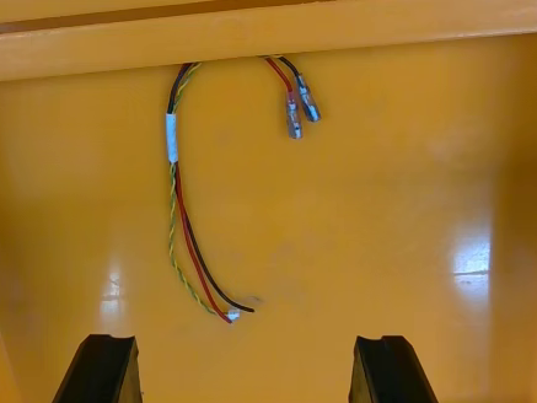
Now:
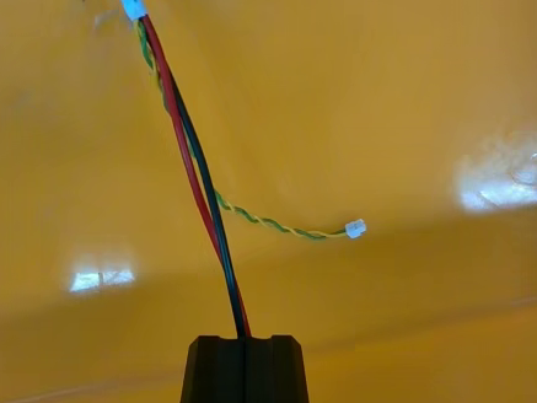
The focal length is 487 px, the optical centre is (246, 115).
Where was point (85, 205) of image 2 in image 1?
[204, 379]
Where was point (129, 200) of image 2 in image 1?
[228, 380]
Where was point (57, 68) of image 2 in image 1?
[205, 318]
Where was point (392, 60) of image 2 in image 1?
[378, 333]
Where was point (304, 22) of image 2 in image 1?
[335, 313]
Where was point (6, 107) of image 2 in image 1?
[175, 332]
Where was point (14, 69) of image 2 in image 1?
[183, 316]
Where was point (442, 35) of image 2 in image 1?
[405, 325]
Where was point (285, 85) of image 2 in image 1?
[320, 338]
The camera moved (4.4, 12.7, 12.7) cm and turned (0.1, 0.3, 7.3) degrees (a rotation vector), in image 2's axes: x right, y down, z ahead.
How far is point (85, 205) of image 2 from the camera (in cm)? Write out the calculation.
Match in image 1: (204, 379)
Lens distortion: small
With the camera's turn undone = (204, 379) rotated by (-0.1, -0.3, -7.3) degrees = (235, 384)
Disparity in y = 384 - 205 = 179 px
Pixels from centre = 384 - 115 = 269 px
Depth = (focal length * move down - pixels from centre * move ahead) / disparity = (487 * 12.7 - 269 * 12.7) / 179 = (6184.9 - 3416.3) / 179 = 2768.6 / 179 = 15.5 cm
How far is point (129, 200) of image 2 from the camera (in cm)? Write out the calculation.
Match in image 1: (228, 380)
Lens distortion: small
With the camera's turn undone = (228, 380) rotated by (-0.1, -0.3, -7.3) degrees = (259, 381)
Disparity in y = 381 - 200 = 181 px
Pixels from centre = 381 - 115 = 266 px
Depth = (focal length * move down - pixels from centre * move ahead) / disparity = (487 * 12.7 - 266 * 12.7) / 181 = (6184.9 - 3378.2) / 181 = 2806.7 / 181 = 15.5 cm
